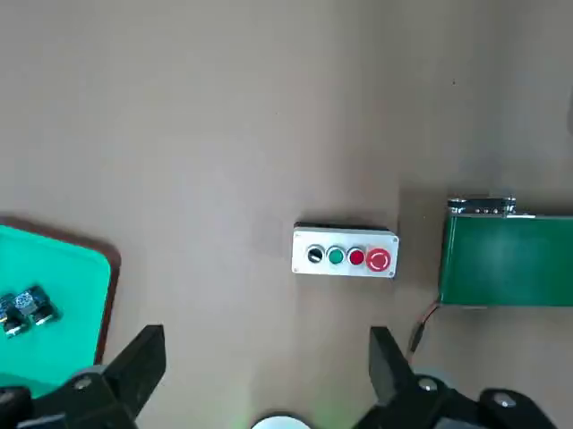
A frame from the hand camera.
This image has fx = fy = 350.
Q: State whether the small red button at (379,258) appears left or right of the gripper.
A: right
Q: How much further along its pointing direction must the tool tip go to reach the level of the control box at (327,250)? Give it in centimeters. Leave out the unit.
A: 40.1
Q: Which way should the end effector shift to line up with the control box at (327,250), left or right?
A: right
Q: Advance the TCP 20 centimeters along its approach direction: would it remain short of the small red button at (379,258)?
A: yes
